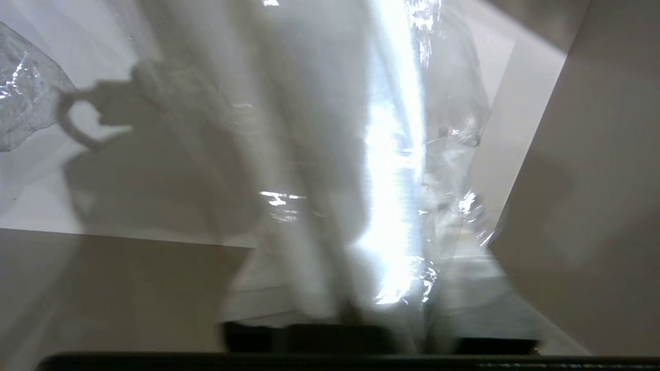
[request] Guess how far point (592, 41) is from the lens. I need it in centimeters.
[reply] Looks like 24.4 centimeters.
